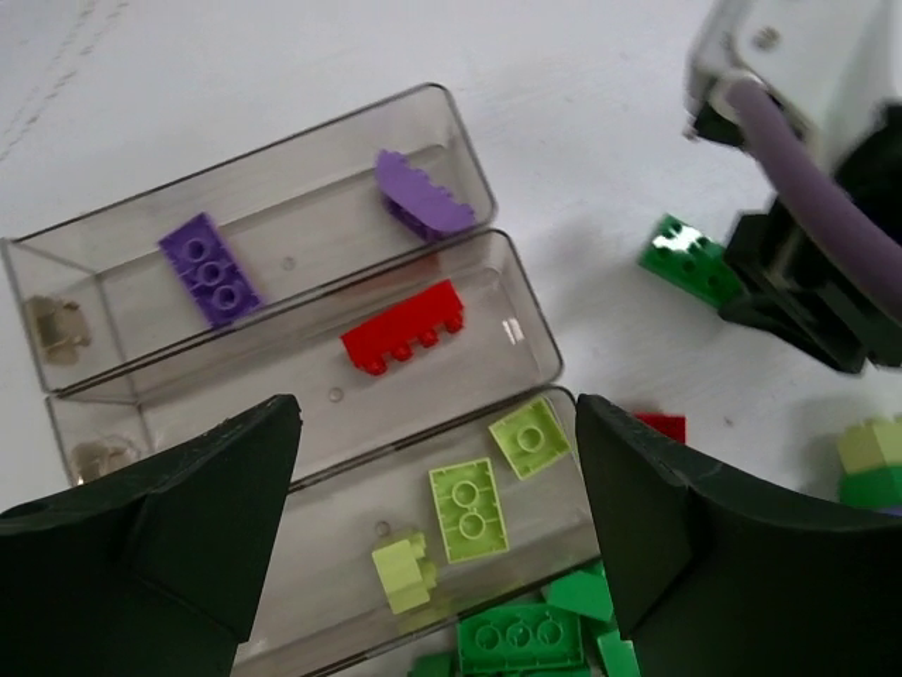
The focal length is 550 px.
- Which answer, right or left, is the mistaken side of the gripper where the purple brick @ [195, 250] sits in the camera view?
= right
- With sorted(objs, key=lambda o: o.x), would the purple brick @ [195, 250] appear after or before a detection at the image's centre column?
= before
